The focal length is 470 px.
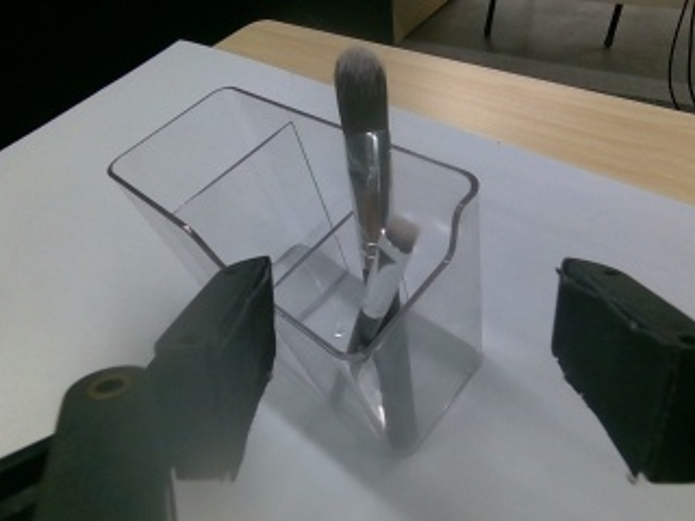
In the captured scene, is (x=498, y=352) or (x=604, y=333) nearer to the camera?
(x=604, y=333)

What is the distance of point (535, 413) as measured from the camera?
7.09 inches

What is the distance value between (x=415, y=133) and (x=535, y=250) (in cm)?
12.4

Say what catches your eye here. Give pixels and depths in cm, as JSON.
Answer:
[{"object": "larger brush", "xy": [363, 140], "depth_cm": 14.5}, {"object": "smaller brush", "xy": [385, 278], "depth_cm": 13.5}]

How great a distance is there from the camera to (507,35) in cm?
161.9

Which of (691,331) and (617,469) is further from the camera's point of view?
(617,469)

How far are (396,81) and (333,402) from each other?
0.30m

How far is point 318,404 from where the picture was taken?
0.21 m

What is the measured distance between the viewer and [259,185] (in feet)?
0.60

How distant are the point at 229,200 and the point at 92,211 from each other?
0.22 metres

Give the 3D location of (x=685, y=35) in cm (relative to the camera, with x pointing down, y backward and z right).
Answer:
(-67.0, -134.0, 100.6)

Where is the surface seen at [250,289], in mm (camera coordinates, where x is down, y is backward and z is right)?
(5, -87, -17)

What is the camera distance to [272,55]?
19.18 inches

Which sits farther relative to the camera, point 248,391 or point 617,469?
point 617,469

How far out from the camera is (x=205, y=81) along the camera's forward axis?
43.3 centimetres

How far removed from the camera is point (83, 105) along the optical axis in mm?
463

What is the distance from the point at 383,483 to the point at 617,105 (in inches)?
11.55

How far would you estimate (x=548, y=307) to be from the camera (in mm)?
207
